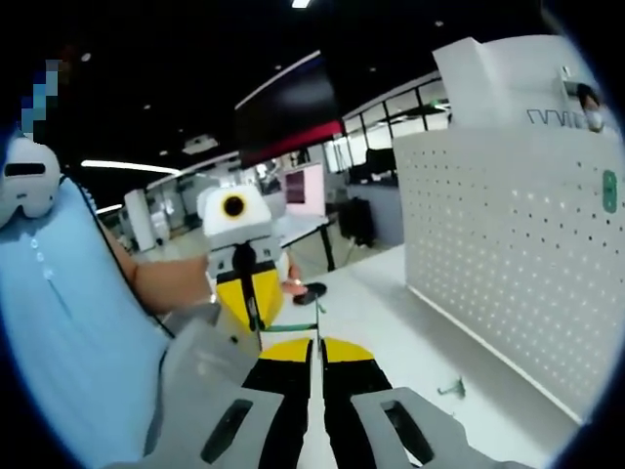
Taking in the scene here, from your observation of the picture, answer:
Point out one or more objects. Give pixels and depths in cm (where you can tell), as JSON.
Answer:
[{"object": "small loose metal hook", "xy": [451, 389], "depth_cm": 21.3}, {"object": "white table", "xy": [410, 342], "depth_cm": 33.9}, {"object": "thin green wire hook", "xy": [291, 328]}, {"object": "pegboard", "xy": [508, 254]}]

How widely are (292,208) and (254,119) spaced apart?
46.8 cm

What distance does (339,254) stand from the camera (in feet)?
8.762

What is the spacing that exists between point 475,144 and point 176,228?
6.107m

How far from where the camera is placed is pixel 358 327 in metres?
0.418

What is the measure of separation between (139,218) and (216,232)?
6.207 metres

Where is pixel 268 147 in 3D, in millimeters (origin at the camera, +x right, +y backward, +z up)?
(-201, -793, 398)

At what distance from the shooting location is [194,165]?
4672 mm

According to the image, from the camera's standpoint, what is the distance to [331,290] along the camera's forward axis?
1.891ft

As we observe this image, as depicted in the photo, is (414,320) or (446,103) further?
(446,103)

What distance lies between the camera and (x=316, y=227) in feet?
2.601

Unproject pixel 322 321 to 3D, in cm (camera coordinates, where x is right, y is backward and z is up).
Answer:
(1.6, -46.0, -18.8)

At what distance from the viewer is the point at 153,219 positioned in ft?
14.544

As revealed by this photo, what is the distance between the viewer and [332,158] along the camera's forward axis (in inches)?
210.48

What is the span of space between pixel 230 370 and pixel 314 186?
0.718 meters

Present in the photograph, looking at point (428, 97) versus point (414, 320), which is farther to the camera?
point (428, 97)

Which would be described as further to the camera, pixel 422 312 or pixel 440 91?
pixel 440 91

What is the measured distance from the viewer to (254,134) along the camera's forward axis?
807 mm
